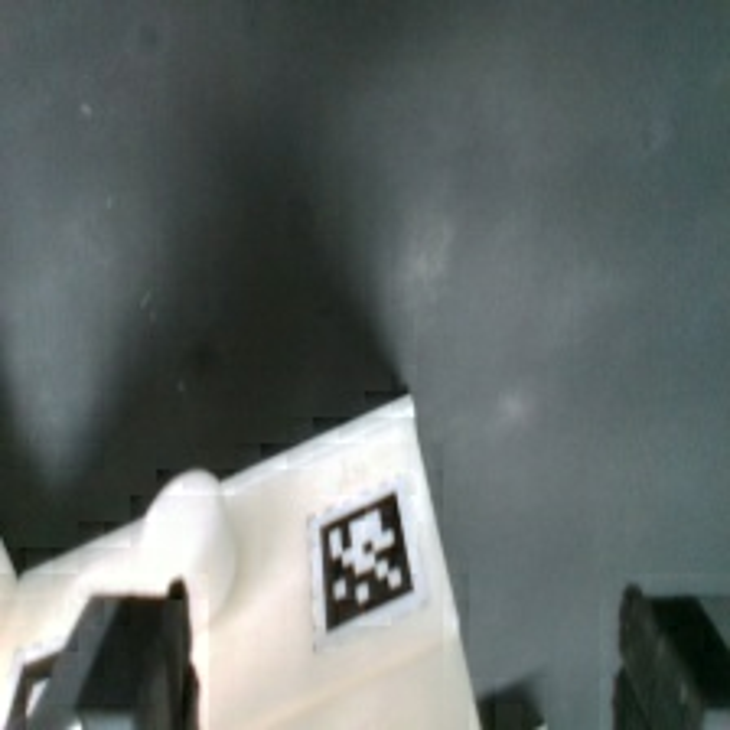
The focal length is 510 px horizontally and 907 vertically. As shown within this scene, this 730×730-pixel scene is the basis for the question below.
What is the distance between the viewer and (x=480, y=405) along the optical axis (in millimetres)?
152

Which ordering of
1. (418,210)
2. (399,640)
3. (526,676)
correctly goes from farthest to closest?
(526,676), (418,210), (399,640)

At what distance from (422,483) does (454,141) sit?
4.9cm

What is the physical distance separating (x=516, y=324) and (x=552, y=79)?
0.126ft

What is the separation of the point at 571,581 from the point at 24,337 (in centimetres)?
17.0

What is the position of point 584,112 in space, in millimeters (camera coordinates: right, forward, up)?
(55, 131, 35)

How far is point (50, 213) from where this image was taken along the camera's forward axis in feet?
0.39

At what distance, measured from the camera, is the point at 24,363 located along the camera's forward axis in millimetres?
127

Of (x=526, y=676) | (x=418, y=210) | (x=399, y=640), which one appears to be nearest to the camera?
(x=399, y=640)

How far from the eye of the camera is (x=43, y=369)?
12.8cm

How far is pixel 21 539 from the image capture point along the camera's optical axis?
0.460 feet

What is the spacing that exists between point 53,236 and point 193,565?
0.05 meters

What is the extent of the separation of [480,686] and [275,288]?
115 mm

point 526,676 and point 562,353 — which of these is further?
point 526,676

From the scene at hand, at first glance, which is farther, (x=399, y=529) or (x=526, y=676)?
(x=526, y=676)

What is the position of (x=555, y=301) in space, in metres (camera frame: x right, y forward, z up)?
(0.053, 0.146, 0.009)

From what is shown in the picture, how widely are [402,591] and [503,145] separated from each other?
6.7 cm

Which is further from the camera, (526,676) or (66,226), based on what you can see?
(526,676)

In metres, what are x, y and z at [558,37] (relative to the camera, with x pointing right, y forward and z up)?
(0.046, 0.125, 0.044)

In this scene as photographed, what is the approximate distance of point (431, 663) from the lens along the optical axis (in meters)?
0.10

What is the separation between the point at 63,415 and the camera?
0.13 metres

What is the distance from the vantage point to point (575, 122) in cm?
13.2

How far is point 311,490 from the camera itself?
0.447ft
